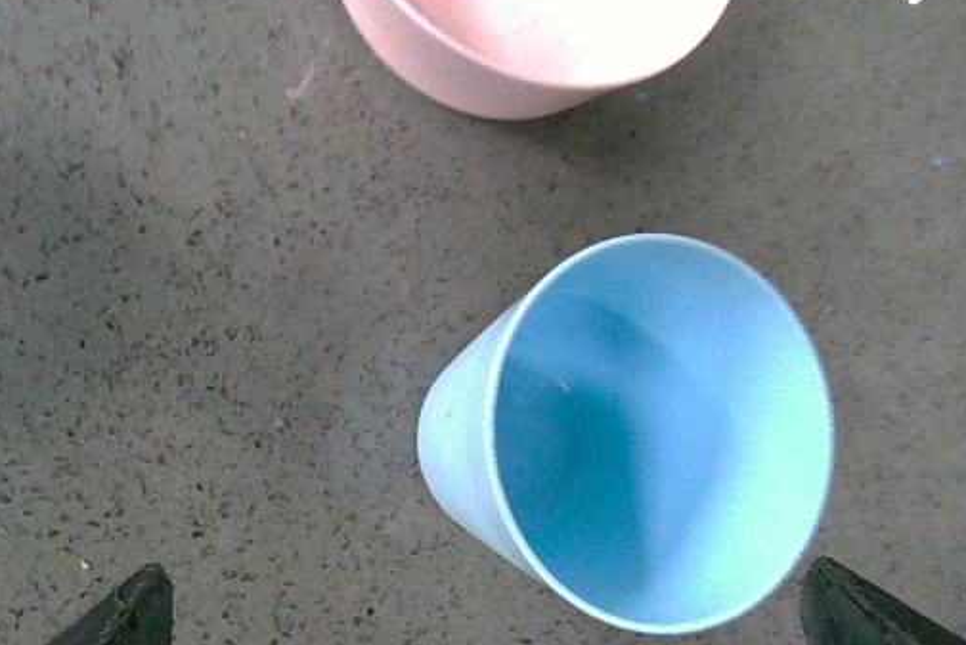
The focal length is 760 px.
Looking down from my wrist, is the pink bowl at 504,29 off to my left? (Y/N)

N.

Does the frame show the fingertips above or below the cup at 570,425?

Below.

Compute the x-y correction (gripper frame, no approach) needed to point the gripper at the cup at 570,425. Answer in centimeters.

3.5cm right / 4.6cm down.

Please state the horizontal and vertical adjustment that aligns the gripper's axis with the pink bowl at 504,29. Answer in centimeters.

1.7cm right / 5.5cm up.

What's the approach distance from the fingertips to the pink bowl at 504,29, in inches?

About 7.2in.

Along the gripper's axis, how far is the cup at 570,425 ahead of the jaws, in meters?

About 0.116m.

